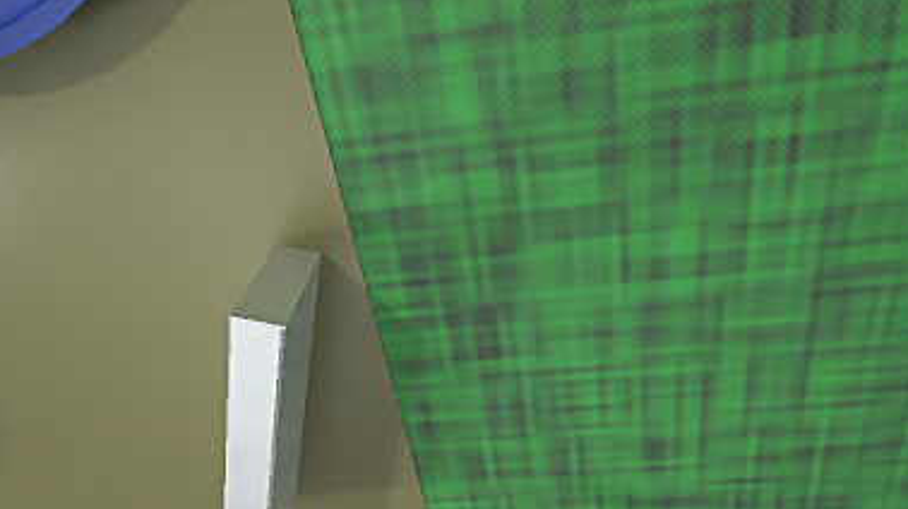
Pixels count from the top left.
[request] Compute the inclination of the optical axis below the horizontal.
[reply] about 61 degrees
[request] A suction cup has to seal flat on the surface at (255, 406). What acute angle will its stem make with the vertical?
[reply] about 0 degrees
